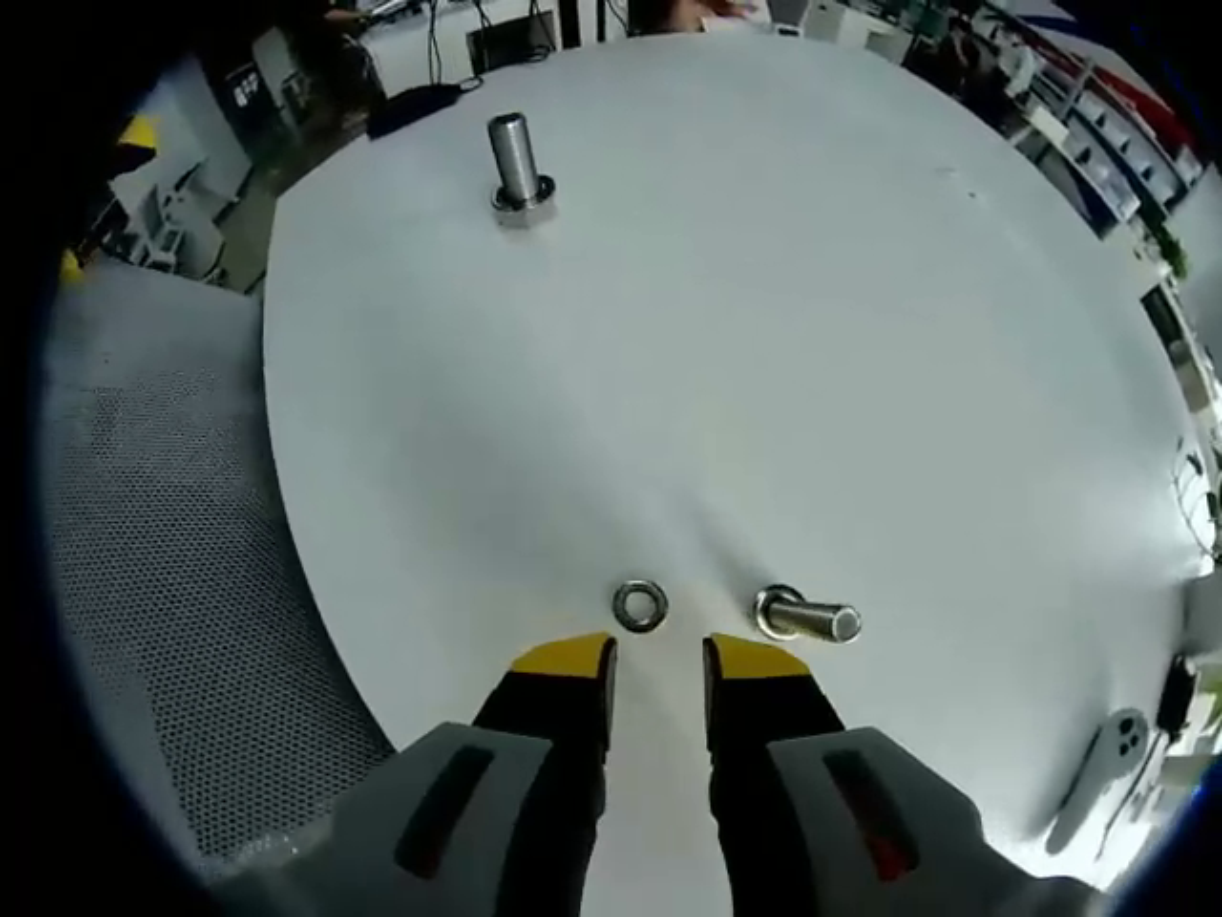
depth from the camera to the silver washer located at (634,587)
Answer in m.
0.141 m
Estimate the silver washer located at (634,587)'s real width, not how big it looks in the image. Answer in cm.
1.9 cm
